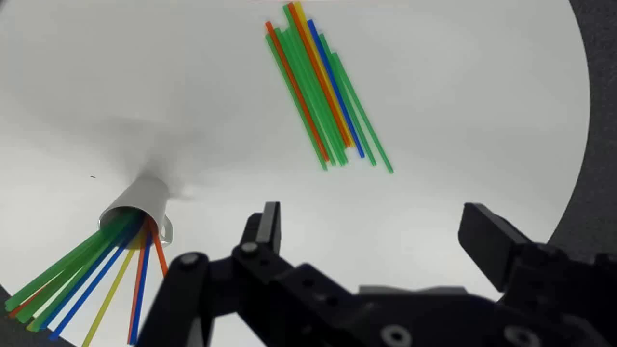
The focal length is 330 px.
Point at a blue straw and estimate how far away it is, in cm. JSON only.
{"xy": [309, 22], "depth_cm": 48.3}
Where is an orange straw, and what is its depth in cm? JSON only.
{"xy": [268, 24], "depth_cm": 47.9}
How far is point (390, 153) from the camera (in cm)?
60.1
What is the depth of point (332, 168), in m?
0.605
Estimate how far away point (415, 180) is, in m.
0.636
